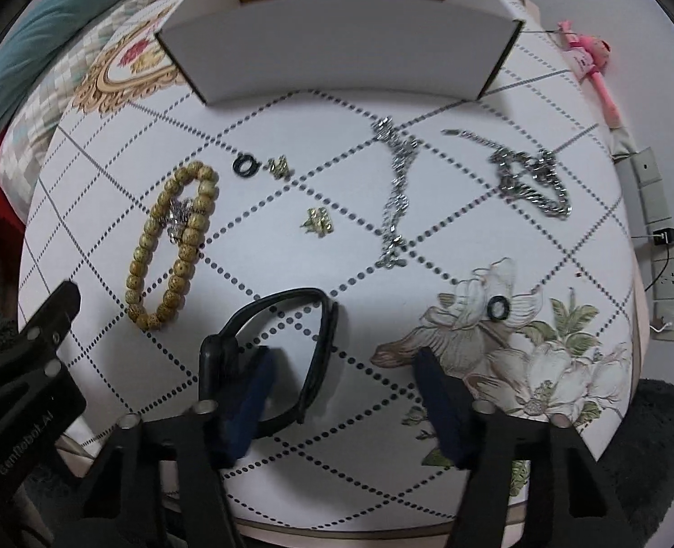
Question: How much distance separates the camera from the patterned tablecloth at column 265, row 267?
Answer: approximately 13.1 centimetres

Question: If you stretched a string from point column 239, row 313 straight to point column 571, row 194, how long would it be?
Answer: approximately 20.6 centimetres

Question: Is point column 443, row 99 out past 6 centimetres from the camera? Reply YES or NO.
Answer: YES

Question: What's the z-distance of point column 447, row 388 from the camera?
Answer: approximately 8.2 centimetres

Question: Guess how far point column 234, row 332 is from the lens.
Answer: approximately 11.9 centimetres

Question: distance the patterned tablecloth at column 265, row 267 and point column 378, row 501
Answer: approximately 14.1 centimetres

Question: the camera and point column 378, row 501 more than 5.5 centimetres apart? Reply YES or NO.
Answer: YES

